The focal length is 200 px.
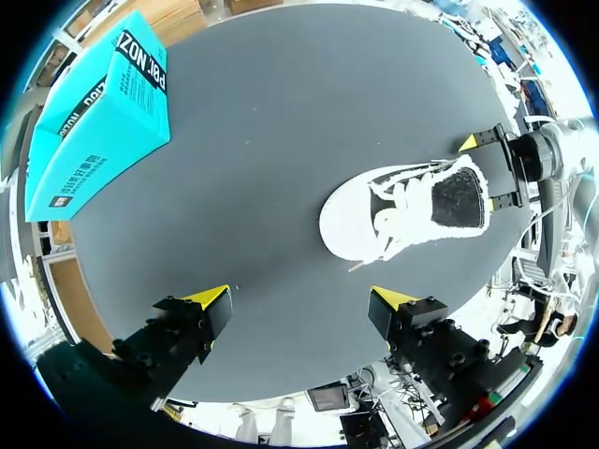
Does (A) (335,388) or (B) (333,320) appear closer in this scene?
(B) (333,320)

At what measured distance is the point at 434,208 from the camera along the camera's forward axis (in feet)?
0.502

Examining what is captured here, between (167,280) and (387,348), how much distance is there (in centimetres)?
36.2

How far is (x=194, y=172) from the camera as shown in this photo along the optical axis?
225mm

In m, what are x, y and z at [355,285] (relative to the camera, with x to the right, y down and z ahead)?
(0.071, 0.087, 0.246)

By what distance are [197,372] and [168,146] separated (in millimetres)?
376

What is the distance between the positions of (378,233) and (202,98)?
0.292 metres

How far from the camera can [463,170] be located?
143mm

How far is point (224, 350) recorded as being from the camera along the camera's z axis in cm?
23.7

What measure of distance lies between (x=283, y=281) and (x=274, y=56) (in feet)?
1.081

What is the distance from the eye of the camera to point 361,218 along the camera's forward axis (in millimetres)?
190

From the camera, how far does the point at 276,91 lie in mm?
229

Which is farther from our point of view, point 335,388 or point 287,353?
point 335,388

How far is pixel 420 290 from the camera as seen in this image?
256 millimetres

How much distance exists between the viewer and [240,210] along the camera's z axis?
0.761 ft

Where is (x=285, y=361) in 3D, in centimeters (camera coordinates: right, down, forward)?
(-2.4, 21.6, 24.5)

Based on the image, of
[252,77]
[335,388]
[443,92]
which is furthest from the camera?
[335,388]

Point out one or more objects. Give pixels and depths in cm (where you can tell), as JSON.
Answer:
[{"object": "box", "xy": [103, 112]}, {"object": "shoe", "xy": [403, 206], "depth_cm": 16.8}]
